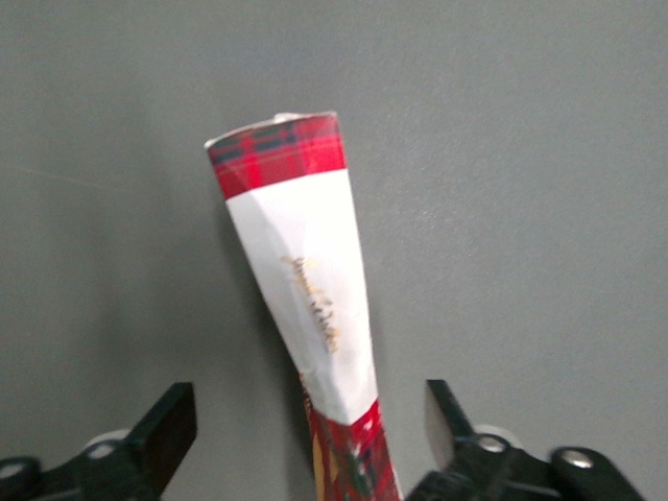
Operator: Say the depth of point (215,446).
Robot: Around 23.9 centimetres.
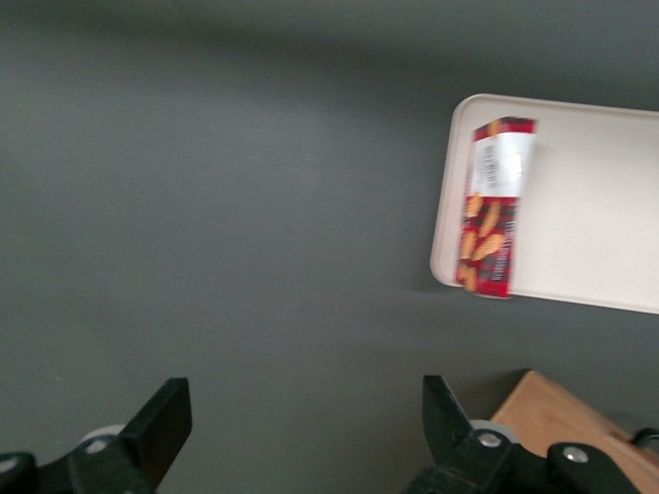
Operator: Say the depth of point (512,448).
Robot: Around 10.1 centimetres.
